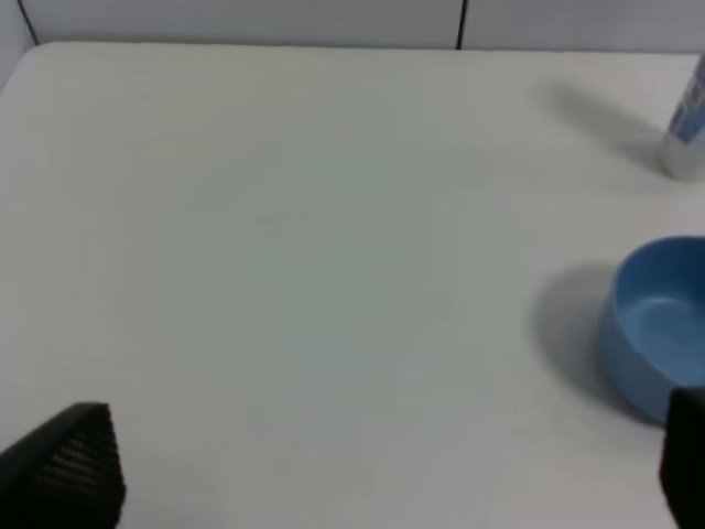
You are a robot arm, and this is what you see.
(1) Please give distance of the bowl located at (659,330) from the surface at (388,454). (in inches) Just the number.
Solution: 7.7
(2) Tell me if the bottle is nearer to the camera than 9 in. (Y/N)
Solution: N
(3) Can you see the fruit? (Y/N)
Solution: N
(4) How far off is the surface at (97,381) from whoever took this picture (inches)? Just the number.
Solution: 15.9
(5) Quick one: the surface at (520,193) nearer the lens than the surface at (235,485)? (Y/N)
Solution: N
